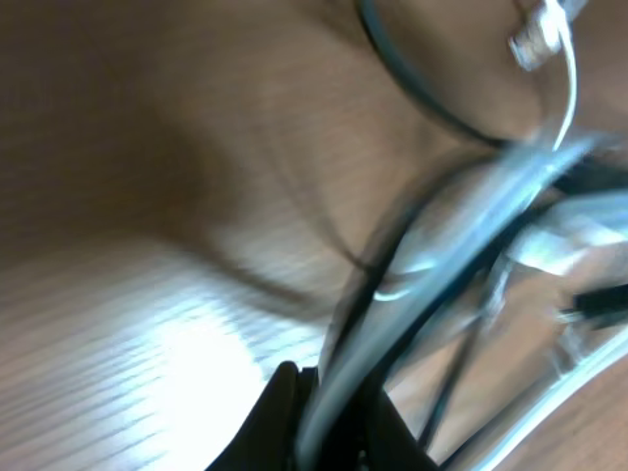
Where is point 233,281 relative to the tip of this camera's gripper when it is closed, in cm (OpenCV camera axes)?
(-2.9, -1.8, 5.0)

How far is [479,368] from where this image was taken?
0.629 feet

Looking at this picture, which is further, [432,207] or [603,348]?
[603,348]

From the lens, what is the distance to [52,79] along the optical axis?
0.12 meters

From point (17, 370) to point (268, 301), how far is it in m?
0.08

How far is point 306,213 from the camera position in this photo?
15.1 cm

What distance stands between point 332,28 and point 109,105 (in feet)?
0.25

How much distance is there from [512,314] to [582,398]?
81 millimetres

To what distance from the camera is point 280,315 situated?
15.3 cm

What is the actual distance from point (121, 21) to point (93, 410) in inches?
4.64

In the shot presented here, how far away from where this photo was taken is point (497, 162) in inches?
7.03

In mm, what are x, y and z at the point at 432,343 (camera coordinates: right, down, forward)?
(50, 46, 179)

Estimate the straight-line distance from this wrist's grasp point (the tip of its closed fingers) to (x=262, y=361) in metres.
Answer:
0.06

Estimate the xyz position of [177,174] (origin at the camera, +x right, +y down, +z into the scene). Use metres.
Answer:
(-0.043, -0.019, 0.134)

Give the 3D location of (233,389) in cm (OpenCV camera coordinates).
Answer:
(-2.8, 5.5, 15.1)

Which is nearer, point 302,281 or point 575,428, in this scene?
point 302,281

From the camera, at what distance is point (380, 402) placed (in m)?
0.07

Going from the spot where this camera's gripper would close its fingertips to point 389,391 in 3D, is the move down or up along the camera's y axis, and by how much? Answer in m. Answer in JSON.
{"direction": "down", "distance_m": 0.031}

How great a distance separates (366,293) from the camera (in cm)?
16.5

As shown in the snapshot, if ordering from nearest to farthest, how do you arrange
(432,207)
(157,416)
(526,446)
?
(157,416), (432,207), (526,446)

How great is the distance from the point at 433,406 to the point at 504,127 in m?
0.12

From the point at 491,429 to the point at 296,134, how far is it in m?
0.17

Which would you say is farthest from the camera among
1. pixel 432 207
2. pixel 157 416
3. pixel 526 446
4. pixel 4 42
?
pixel 526 446

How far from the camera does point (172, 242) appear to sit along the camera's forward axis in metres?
0.14

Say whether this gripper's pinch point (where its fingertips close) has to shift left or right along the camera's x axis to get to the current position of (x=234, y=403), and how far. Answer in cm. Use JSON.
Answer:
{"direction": "left", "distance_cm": 3.0}

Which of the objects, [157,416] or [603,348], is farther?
[603,348]

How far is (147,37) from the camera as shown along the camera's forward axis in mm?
125
